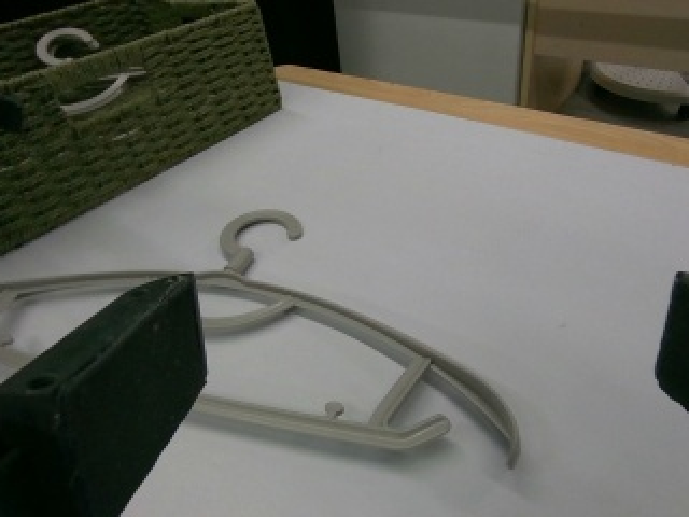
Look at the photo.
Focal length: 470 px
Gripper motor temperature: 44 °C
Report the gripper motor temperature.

44 °C

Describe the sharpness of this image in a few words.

Slightly soft and grainy

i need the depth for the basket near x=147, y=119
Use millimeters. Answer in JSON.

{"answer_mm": 468}

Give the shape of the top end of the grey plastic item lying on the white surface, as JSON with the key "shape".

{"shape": "hook"}

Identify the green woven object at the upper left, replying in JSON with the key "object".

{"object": "basket"}

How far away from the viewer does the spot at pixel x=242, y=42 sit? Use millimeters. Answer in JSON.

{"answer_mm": 512}

